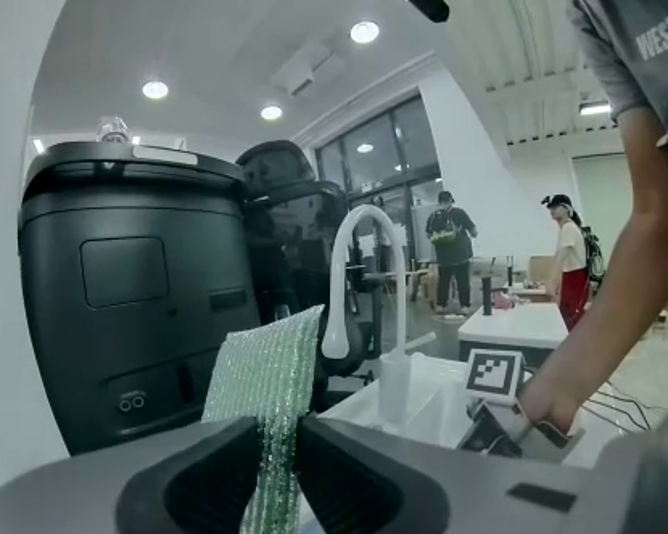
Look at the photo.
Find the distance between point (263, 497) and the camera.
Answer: Approximately 3.1in.
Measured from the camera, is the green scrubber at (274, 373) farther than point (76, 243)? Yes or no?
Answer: No
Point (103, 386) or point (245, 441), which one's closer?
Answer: Point (245, 441) is nearer the lens.
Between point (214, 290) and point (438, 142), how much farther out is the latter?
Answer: Something like 163.8in.
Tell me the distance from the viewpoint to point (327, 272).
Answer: I'd estimate 31.4in.
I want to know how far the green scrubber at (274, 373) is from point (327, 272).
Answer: ~27.3in
